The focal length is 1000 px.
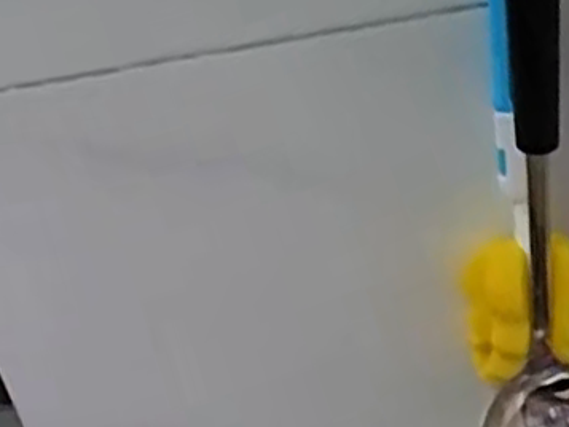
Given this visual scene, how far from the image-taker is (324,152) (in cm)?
45.3

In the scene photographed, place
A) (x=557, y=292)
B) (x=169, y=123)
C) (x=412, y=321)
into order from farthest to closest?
(x=412, y=321) > (x=557, y=292) > (x=169, y=123)

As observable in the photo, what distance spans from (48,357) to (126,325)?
0.147 ft

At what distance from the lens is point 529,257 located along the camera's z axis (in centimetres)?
47.1

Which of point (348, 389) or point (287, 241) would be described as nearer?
point (287, 241)

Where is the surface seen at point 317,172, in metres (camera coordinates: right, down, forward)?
(0.015, -0.019, 0.459)

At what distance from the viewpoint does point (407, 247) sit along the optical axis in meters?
0.489

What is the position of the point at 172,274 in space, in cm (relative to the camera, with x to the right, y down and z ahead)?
(-5.3, 2.9, 49.3)

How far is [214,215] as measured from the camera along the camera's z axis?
47.0 centimetres

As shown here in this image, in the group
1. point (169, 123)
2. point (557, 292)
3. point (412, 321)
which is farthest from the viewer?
point (412, 321)

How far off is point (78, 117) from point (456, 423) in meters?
0.288

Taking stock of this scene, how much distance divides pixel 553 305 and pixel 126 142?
213 millimetres

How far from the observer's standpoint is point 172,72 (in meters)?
0.410

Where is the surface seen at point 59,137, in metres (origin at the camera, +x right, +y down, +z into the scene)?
(-0.092, -0.032, 0.430)

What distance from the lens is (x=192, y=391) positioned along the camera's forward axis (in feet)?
1.763

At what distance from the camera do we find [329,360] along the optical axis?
0.533 metres

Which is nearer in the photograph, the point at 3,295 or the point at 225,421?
the point at 3,295

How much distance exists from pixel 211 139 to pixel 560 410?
0.734 feet

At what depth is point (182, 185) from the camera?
17.90 inches

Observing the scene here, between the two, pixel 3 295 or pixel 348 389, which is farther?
pixel 348 389

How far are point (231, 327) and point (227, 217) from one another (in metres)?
0.073

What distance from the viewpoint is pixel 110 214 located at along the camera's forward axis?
46.5 cm

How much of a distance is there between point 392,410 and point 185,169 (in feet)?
0.664
